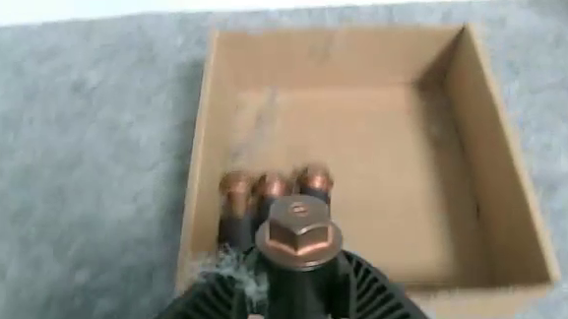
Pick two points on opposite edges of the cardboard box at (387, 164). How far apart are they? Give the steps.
Actual size ≈ 17.0 cm
Opposite edges: (194, 143), (529, 180)
Apparent size = √((529 − 194)² + (180 − 143)²) = 337 px
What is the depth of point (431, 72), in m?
0.316
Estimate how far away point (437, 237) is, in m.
0.255
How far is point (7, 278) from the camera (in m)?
0.235
